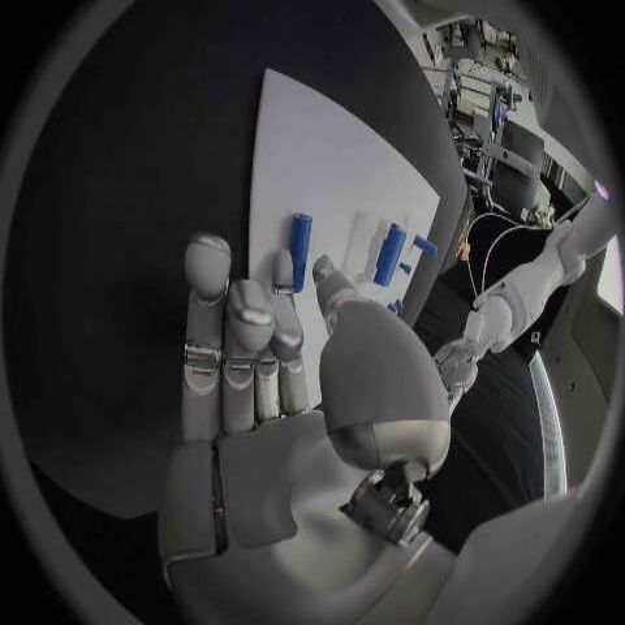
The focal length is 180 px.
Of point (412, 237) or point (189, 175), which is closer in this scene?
point (189, 175)

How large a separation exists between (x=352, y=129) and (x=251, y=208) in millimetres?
103

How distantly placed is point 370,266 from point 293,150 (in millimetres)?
161

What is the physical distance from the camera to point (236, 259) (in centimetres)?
12.1

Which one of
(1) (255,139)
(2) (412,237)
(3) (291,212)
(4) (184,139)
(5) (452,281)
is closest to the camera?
(4) (184,139)

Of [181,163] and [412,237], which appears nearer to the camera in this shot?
[181,163]

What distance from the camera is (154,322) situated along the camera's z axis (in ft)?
0.330

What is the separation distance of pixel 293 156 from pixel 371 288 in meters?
0.195

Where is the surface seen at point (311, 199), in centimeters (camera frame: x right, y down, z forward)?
(0.4, -7.2, 13.1)

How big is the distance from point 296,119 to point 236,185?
5.5 centimetres

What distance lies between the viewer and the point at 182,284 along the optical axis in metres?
0.105

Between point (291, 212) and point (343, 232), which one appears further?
point (343, 232)

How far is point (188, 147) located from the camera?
0.068 metres

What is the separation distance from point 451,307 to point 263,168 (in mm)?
2675

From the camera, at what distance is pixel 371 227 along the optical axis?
0.190m

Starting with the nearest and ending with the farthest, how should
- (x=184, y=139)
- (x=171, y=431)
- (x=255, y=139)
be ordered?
1. (x=184, y=139)
2. (x=255, y=139)
3. (x=171, y=431)

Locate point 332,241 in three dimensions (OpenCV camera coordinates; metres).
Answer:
(0.025, -0.055, 0.166)

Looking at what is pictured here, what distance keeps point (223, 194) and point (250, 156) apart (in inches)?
1.03

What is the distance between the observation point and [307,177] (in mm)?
119

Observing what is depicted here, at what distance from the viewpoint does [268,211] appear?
115 mm

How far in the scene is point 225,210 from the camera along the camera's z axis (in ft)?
0.328

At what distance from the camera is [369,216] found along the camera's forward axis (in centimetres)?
17.9

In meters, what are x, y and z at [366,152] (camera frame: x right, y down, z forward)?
(0.056, -0.121, 0.136)
